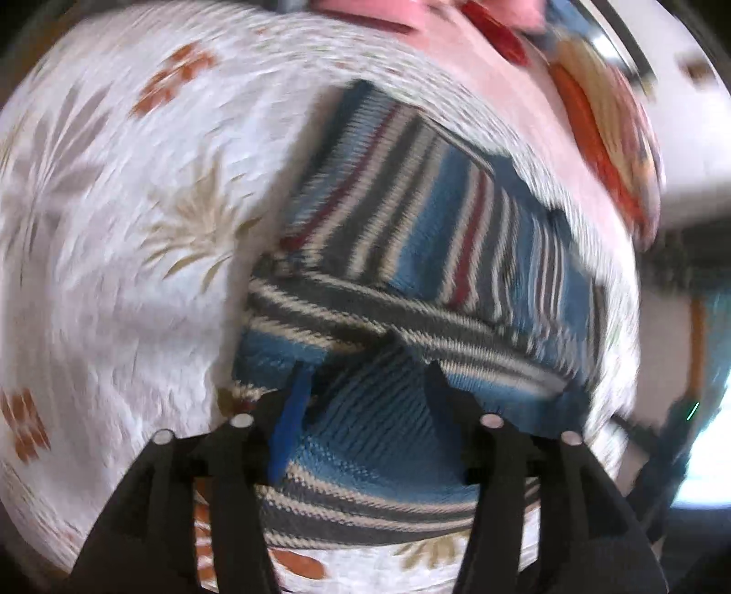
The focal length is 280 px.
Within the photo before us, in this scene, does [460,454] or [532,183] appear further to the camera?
[532,183]

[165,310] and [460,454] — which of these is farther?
[165,310]

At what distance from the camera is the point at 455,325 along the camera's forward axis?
0.731 ft

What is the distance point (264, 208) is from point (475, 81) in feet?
1.35

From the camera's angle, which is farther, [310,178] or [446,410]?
[310,178]

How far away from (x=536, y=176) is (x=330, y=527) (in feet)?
1.66

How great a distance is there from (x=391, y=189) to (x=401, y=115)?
0.09 m

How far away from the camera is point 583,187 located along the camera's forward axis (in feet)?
1.55

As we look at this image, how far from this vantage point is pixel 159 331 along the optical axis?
0.15 metres

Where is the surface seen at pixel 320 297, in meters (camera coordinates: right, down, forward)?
(-0.031, -0.003, 0.182)

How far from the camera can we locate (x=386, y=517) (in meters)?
0.18

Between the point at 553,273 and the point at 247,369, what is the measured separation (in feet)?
1.09

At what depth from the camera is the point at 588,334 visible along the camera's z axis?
33.2 cm

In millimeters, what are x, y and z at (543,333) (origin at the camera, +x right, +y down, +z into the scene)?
(199, 36, 271)

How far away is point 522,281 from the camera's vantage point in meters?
0.25

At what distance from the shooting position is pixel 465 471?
0.209 feet

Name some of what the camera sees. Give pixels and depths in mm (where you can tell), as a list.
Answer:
- quilt (113, 205)
- striped sweater (411, 256): 205 mm

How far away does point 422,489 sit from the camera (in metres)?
0.19
